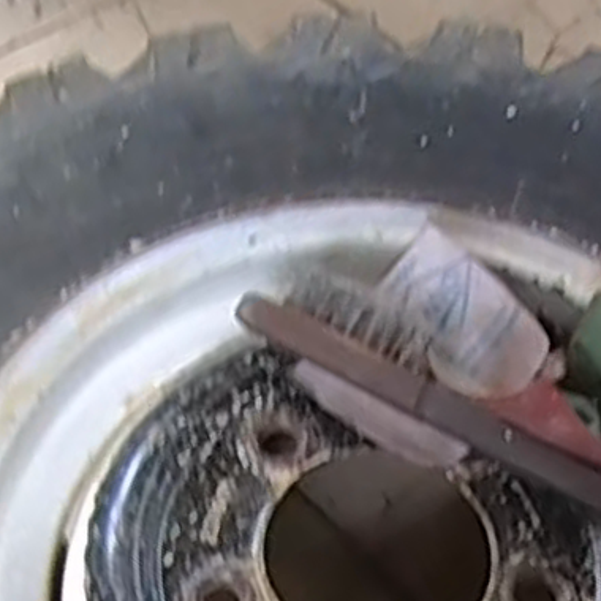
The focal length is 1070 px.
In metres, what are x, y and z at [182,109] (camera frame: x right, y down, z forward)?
(-0.072, -0.117, 0.664)

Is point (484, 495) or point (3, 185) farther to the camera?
point (3, 185)

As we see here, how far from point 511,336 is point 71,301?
9.73 inches

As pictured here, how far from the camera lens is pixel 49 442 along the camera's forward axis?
583 millimetres

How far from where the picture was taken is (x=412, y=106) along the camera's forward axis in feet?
2.227

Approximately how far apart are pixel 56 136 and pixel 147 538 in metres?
0.255

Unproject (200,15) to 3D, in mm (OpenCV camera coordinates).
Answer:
(-100, -283, 1079)

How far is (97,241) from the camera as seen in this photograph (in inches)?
24.62

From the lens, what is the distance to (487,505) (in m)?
0.556

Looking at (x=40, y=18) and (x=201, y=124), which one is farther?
(x=40, y=18)

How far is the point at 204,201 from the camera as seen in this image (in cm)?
65.2

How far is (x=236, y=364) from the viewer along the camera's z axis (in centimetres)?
59.3

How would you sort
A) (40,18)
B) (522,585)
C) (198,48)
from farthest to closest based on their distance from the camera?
(40,18) > (198,48) > (522,585)

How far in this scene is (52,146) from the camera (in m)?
0.642

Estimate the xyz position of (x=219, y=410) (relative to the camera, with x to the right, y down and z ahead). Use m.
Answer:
(-0.045, 0.060, 0.583)

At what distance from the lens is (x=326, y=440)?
578 millimetres

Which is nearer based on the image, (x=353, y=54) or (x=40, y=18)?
(x=353, y=54)

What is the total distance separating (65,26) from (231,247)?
20.87 inches

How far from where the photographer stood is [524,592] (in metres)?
0.528

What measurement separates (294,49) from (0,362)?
290 millimetres

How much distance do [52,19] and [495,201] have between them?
0.604 metres

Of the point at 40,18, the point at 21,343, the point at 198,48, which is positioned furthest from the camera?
the point at 40,18

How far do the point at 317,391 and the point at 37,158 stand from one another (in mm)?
218
